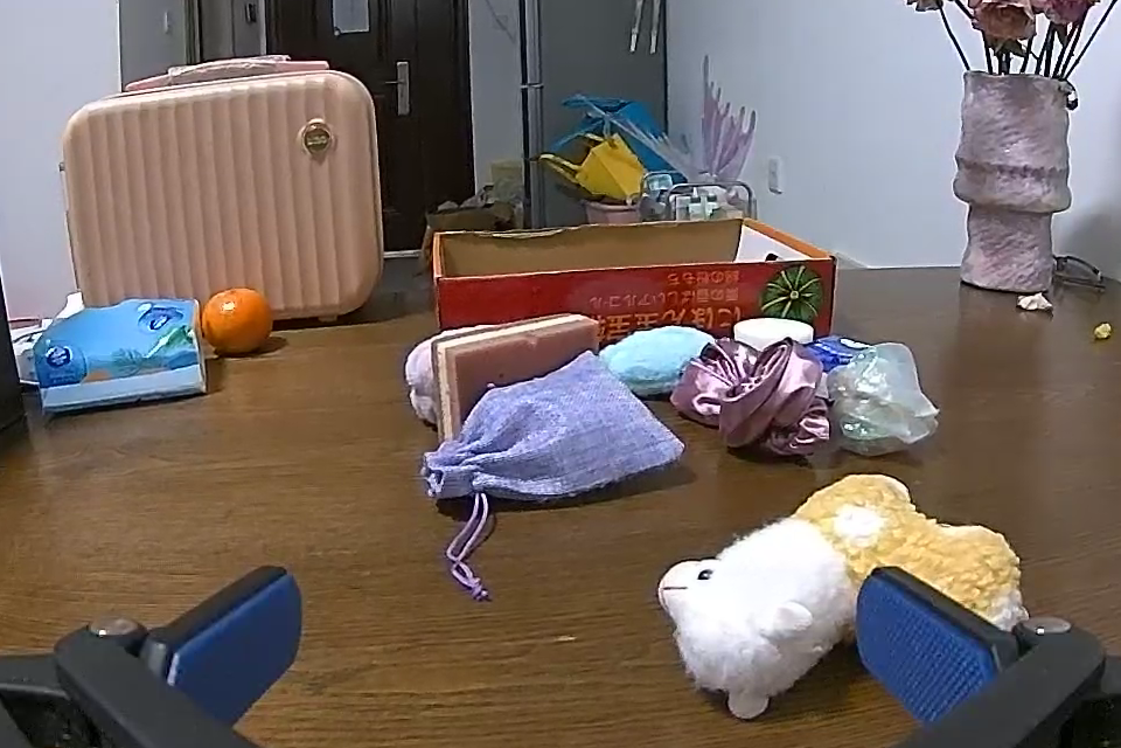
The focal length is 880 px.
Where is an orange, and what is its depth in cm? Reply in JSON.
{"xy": [238, 319], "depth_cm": 72.0}
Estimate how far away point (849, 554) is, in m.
0.311
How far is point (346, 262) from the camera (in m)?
0.798
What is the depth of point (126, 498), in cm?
46.6
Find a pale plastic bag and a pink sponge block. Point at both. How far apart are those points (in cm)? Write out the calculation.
Pale plastic bag: pixel (881, 408), depth ≈ 48.7 cm
Pink sponge block: pixel (479, 361), depth ≈ 50.1 cm
Difference across the image ≈ 23.4 cm
Depth difference = 50.1 − 48.7 = 1.4 cm
Total distance = √(difference across the image² + depth difference²) = √(23.4² + 1.4²) = 23.4 cm
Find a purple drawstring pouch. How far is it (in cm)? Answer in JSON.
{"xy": [563, 435], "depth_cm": 45.8}
